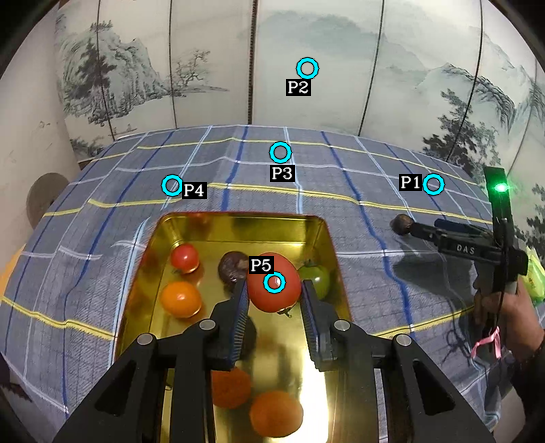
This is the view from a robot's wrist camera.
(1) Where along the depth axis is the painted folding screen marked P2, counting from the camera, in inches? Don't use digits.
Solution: twenty-five inches
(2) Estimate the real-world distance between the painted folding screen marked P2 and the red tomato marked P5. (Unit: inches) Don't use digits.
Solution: thirty-four inches
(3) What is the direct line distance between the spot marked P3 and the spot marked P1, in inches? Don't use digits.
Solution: sixteen inches
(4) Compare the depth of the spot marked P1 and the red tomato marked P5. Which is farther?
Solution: the spot marked P1
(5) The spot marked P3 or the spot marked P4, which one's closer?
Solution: the spot marked P4
